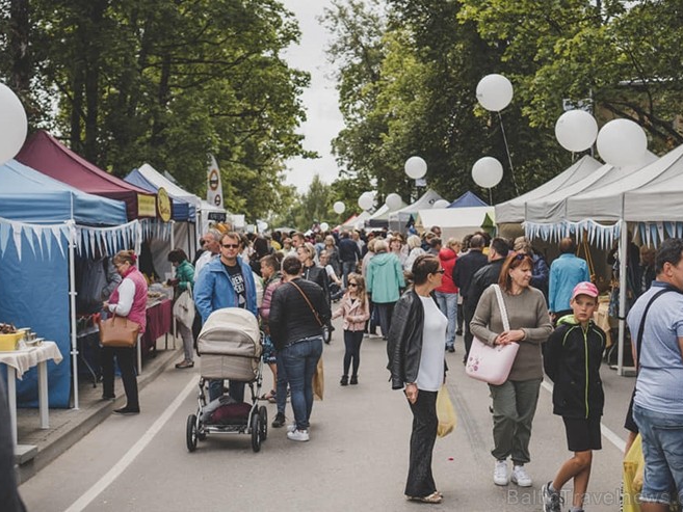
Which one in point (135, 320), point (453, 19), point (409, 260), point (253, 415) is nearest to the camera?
point (253, 415)

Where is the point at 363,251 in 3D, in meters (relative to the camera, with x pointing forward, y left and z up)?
(27.04, -0.70, 0.13)

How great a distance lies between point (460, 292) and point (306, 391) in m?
5.80

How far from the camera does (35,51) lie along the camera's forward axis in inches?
920

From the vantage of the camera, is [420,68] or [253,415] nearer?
[253,415]

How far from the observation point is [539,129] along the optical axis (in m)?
32.1

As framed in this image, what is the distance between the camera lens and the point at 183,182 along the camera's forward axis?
26.7m

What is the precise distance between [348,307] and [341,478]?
4545 mm

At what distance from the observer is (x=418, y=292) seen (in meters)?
6.33

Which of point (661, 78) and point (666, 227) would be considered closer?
point (666, 227)

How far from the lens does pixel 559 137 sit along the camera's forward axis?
1564cm

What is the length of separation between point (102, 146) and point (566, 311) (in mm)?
16994

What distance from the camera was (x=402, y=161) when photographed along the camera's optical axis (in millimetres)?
36336

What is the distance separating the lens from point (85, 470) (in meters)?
7.54

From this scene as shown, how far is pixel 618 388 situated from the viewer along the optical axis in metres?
11.0

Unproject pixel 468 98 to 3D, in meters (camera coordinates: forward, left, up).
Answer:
(33.95, -5.14, 6.41)

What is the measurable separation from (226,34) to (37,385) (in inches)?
775

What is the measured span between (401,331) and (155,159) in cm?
1942

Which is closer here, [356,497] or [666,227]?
[356,497]

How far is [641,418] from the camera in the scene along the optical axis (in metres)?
4.81

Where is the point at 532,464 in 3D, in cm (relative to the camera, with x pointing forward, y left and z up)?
(741, -170, -185)

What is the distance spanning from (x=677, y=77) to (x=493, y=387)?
15.0 metres

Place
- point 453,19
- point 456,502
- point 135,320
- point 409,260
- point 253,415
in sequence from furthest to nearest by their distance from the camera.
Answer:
point 453,19
point 409,260
point 135,320
point 253,415
point 456,502
